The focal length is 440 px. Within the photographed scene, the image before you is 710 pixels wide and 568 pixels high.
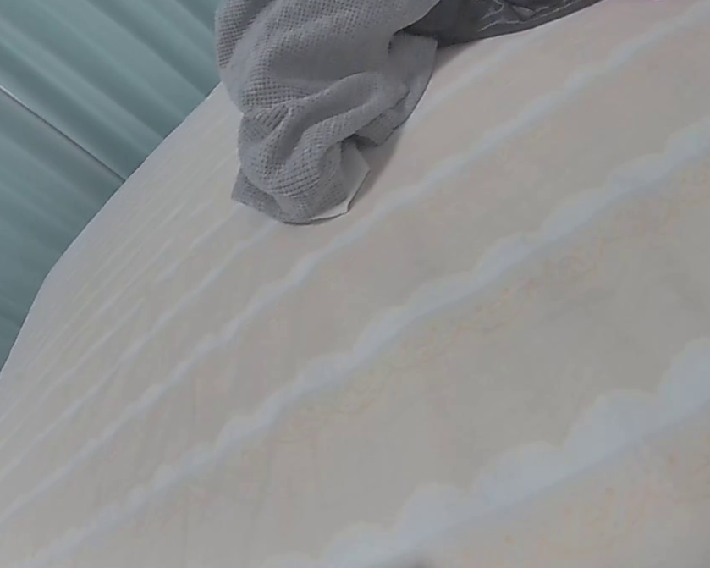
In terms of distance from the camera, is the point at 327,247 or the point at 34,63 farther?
the point at 34,63

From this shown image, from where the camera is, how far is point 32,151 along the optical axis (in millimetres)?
1342

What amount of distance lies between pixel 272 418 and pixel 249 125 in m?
0.18

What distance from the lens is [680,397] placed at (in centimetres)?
9.9

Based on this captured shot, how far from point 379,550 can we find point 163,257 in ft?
1.27

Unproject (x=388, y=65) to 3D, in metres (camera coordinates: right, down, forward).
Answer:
(0.025, -0.147, 0.295)

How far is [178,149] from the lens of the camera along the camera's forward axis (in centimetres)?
83.3

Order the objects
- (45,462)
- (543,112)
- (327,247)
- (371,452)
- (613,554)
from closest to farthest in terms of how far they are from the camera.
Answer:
(613,554)
(371,452)
(543,112)
(327,247)
(45,462)

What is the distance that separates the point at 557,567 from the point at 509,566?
1.2 cm

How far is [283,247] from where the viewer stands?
269 mm

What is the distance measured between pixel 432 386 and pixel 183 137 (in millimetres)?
923

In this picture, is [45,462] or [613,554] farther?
[45,462]

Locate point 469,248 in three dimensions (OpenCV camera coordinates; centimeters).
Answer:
(4.5, -1.5, 17.7)

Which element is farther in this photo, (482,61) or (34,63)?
(34,63)

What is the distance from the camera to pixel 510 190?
184 mm

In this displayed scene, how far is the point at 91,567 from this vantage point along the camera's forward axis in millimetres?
185

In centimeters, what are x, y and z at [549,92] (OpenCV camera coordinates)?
(9.6, -9.7, 21.3)

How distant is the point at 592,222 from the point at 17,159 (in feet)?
5.95

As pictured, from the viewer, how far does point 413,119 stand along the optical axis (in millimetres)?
279

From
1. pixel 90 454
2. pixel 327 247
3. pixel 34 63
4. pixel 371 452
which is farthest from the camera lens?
pixel 34 63

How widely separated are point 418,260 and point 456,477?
0.315 ft

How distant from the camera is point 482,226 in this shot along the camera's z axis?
0.18 m

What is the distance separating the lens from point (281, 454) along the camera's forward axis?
16.2 centimetres
